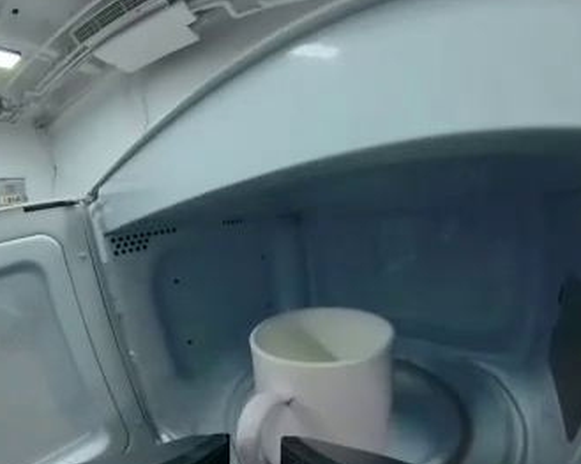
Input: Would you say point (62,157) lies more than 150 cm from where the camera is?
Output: yes
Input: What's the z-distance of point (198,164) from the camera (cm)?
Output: about 9.9 cm
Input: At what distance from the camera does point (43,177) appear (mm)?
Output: about 2960 mm
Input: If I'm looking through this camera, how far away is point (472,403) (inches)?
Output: about 7.0 in
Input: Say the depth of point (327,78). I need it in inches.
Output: about 2.5 in
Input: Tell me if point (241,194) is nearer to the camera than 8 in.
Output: yes
